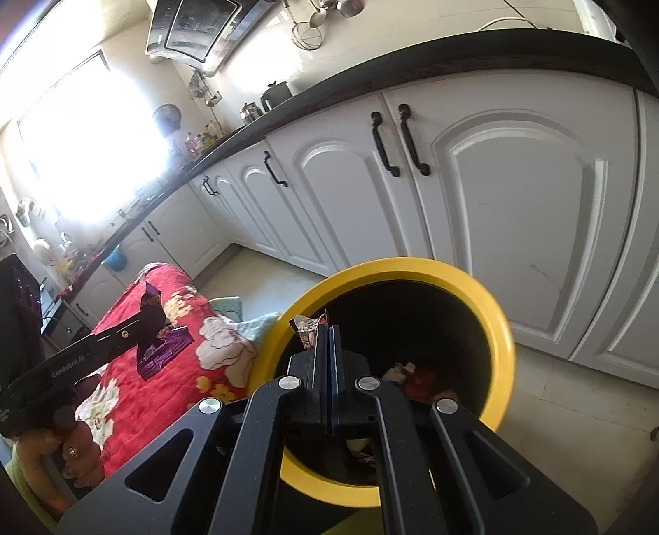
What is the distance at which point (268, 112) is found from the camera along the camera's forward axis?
0.476 meters

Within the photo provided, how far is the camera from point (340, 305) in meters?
0.331

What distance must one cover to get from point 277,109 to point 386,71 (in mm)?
270

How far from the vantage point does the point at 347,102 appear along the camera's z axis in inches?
14.66

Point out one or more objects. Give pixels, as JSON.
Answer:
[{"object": "brown candy-bar wrapper", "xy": [308, 327]}]

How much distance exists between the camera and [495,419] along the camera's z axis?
0.125 m

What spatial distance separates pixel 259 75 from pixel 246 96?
246 millimetres

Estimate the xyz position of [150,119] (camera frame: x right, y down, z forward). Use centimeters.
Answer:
(-155.6, -132.8, 150.6)

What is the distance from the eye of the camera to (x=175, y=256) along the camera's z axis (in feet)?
5.046

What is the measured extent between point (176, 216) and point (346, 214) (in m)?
1.403

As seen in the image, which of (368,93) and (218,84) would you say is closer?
(368,93)

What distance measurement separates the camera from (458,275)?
9.35 inches

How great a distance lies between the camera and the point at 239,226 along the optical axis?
1368mm

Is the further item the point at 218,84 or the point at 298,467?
the point at 218,84

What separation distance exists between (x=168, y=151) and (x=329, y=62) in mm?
1648

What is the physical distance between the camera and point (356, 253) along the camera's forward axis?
2.414 feet

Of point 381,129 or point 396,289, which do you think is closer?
point 396,289

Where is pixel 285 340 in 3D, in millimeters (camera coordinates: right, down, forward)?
(-52, 87, 300)
